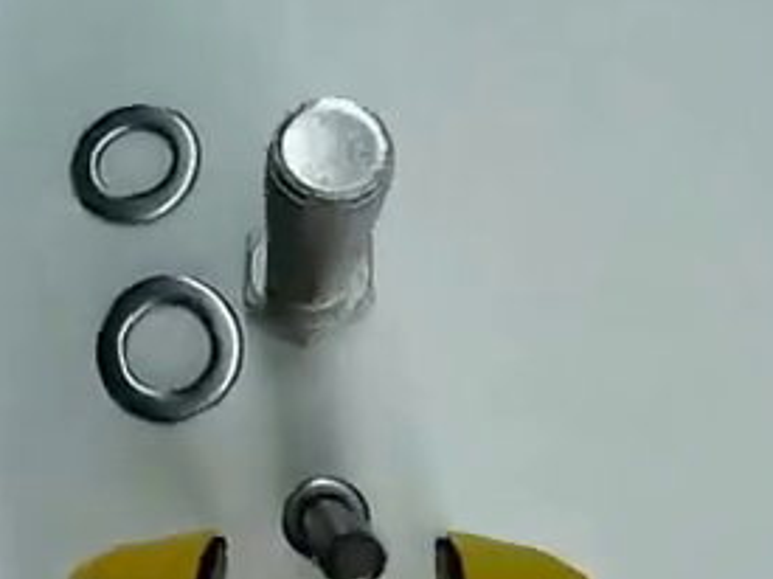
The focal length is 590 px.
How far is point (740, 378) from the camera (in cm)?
15.2
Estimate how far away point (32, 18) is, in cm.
17.5
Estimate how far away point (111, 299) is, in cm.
14.8
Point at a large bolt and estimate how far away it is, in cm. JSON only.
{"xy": [327, 181], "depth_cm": 8.5}
